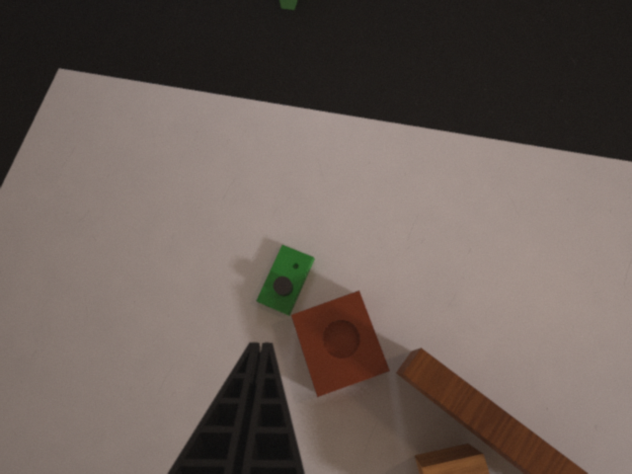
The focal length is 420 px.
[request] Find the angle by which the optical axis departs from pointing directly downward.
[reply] 18°
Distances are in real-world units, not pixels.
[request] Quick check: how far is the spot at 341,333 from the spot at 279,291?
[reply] 8.9 centimetres
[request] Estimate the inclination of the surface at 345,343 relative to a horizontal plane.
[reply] 0°
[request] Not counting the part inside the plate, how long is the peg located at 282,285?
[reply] 1.6 centimetres
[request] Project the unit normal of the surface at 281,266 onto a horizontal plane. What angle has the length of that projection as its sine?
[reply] 0°
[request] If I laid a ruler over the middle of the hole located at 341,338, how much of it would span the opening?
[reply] 4.2 centimetres
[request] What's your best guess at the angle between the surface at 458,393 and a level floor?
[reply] 0°
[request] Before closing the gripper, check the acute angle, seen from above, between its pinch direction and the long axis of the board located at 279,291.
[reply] 67°
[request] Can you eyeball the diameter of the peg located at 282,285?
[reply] 2.3 centimetres
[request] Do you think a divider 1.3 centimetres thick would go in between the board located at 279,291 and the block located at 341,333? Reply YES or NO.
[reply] NO
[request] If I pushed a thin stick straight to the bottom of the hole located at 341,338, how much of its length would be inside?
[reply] 0.7 centimetres
